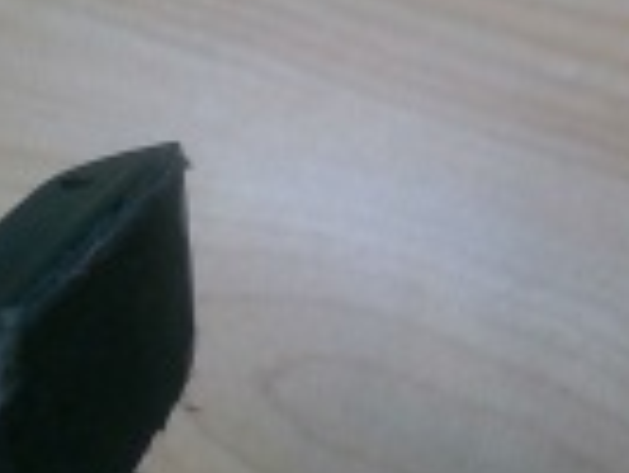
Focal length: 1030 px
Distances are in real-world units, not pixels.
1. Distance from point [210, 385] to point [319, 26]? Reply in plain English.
Somewhere around 0.065 m.
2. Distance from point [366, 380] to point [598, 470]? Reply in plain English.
Somewhere around 0.032 m.
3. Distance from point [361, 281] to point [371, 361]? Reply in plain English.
Somewhere around 0.013 m.
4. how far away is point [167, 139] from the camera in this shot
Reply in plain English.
Around 0.168 m.
